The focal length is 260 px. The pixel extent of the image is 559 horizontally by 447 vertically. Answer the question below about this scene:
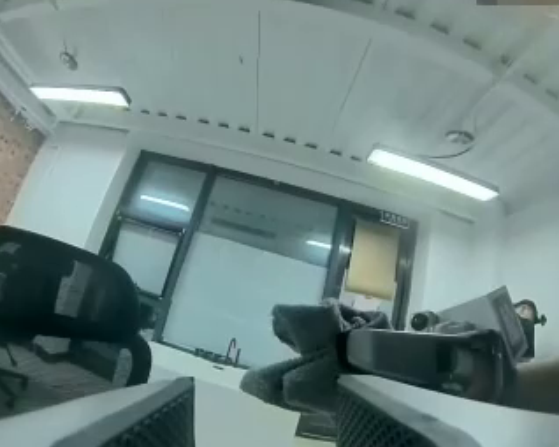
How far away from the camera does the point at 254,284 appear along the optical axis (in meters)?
2.824

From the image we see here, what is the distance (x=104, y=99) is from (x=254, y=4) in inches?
59.35

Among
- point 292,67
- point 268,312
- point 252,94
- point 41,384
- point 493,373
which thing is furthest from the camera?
point 268,312

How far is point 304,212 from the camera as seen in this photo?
10.481ft

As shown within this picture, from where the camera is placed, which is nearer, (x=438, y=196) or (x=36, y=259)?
(x=36, y=259)

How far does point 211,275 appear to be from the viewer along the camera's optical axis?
2.815 m

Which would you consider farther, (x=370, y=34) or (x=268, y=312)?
(x=268, y=312)

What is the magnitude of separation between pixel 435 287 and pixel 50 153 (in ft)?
16.169

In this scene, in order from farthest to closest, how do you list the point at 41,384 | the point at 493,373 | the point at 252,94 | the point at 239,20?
the point at 252,94, the point at 239,20, the point at 41,384, the point at 493,373

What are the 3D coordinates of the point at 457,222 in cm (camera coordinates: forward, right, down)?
(292.3, 217.1, -4.5)

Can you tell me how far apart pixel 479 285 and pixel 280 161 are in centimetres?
262.1

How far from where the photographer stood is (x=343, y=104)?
2.218 meters

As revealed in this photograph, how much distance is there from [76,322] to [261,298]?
2.444 m

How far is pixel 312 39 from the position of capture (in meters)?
1.699

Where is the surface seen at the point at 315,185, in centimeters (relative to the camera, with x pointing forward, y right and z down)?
(311.2, 42.4, -44.8)

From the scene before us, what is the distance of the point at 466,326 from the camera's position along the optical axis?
18.8 centimetres

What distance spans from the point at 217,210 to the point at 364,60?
216.6cm

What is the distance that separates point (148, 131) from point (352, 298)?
119.01 inches

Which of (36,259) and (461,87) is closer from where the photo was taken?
(36,259)

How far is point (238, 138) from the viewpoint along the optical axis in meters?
2.901

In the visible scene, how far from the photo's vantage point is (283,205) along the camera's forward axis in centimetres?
320.5

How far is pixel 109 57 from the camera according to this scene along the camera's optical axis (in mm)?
2073

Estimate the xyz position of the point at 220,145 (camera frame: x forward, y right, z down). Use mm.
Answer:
(2846, -640, -870)
